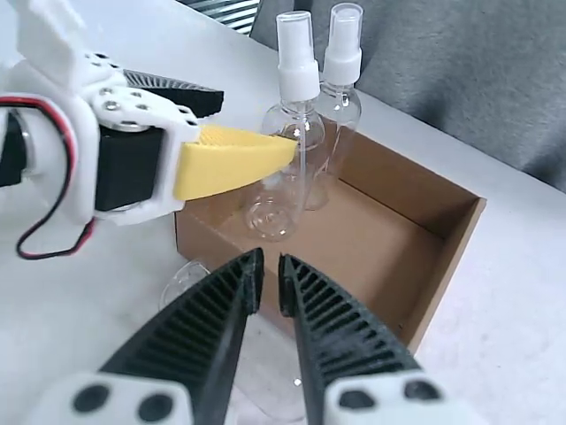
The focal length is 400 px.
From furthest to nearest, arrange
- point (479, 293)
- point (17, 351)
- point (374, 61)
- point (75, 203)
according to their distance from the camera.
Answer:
point (374, 61), point (479, 293), point (17, 351), point (75, 203)

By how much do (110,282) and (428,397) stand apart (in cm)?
24.0

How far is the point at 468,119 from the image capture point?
441 mm

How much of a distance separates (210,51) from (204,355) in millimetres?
533

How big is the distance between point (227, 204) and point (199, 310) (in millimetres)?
207

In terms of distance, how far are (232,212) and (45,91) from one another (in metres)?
0.201

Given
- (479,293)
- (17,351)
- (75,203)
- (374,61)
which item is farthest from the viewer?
(374,61)

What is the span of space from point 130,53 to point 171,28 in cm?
10.6

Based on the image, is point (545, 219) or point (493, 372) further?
point (545, 219)

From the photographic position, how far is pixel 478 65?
40.5cm

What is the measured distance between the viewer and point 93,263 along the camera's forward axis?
272mm

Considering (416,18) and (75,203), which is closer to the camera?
(75,203)

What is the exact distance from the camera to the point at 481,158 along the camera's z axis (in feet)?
1.503

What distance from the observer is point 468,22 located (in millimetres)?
387

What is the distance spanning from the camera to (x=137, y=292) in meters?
0.264

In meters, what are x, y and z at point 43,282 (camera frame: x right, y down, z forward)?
(-0.157, 0.044, 0.255)

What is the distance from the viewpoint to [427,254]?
13.37 inches

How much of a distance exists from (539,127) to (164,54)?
444 millimetres

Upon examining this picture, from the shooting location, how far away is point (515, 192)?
1.435 ft

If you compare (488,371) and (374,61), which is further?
(374,61)

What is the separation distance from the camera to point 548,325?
1.044ft

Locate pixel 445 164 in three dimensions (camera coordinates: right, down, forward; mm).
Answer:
(173, -54, 447)

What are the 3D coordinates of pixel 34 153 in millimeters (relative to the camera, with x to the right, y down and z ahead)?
(-84, -19, 132)
